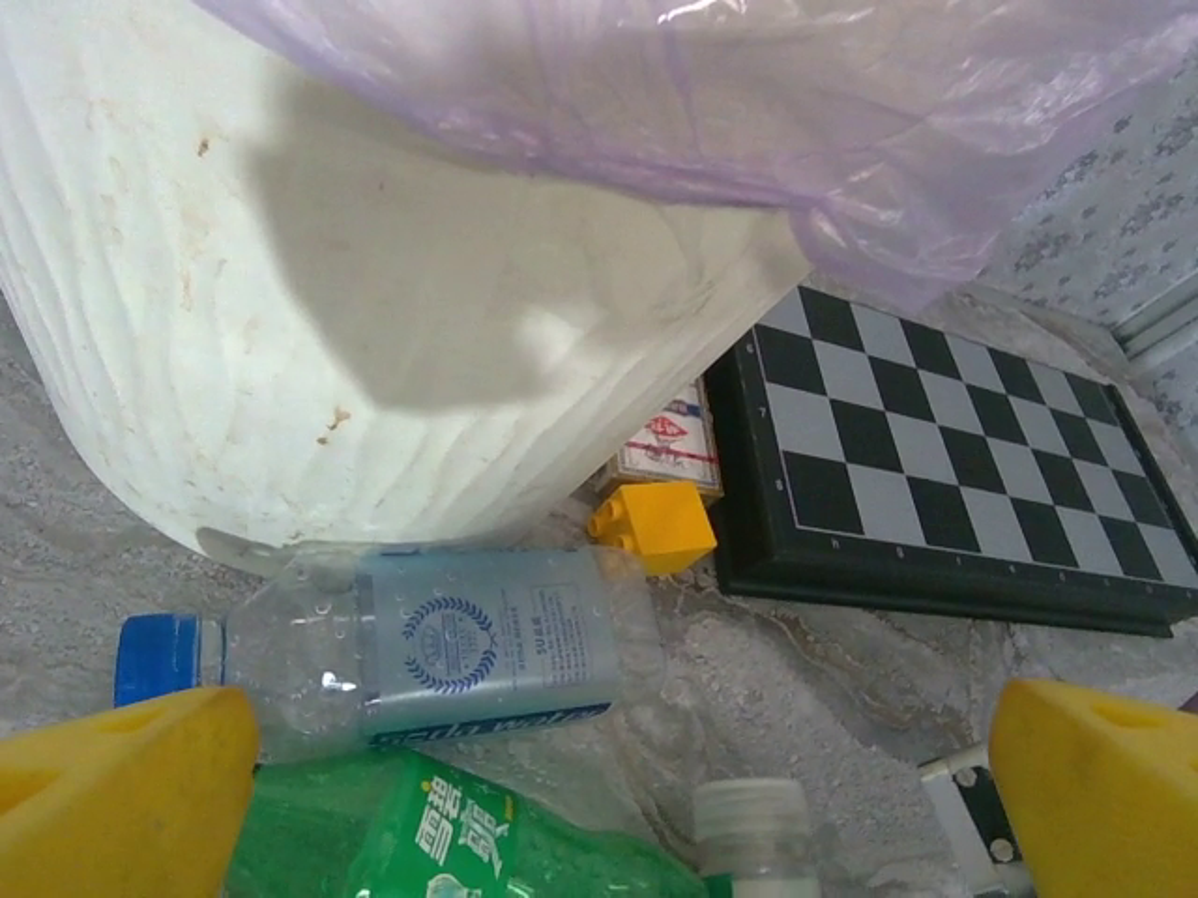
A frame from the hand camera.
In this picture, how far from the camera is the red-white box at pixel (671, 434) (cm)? about 35.1 cm
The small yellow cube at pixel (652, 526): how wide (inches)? about 2.1 in
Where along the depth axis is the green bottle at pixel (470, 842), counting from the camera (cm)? about 18.9 cm
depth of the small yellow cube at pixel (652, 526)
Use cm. about 30.4 cm
